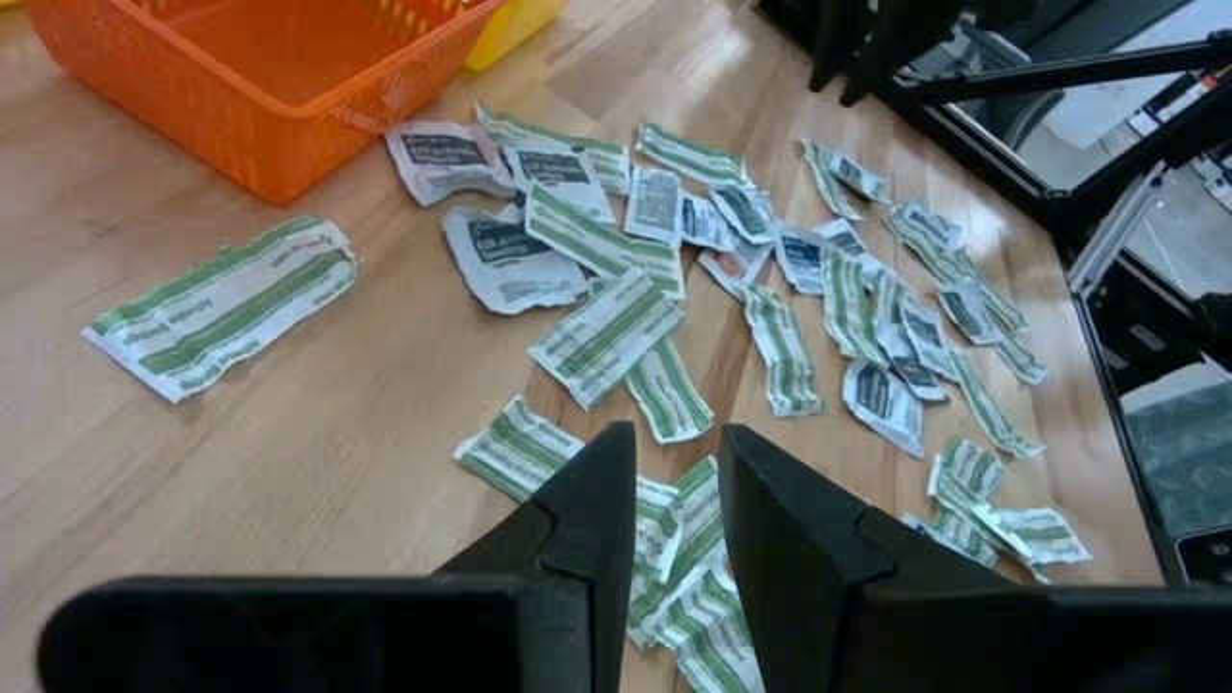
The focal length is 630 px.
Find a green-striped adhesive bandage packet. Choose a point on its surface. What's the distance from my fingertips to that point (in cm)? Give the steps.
Where the fingertips would meet: pixel (678, 460), depth ≈ 11.0 cm
Green-striped adhesive bandage packet: pixel (178, 335), depth ≈ 19.2 cm
Forward = object depth - fingertip depth = 19.2 - 11.0 = 8.2 cm
Right of the fingertips ≈ -14.8 cm
Down from the fingertips ≈ -2.4 cm
Total distance = sqrt(forward^2 + right^2 + down^2) = sqrt(8.2^2 + (-14.8)^2 + (-2.4)^2) = 17.1 cm
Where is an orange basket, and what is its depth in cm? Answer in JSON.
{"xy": [164, 56], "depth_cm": 18.6}
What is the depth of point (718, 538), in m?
0.241
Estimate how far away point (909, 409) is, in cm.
35.7
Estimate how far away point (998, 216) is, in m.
0.650
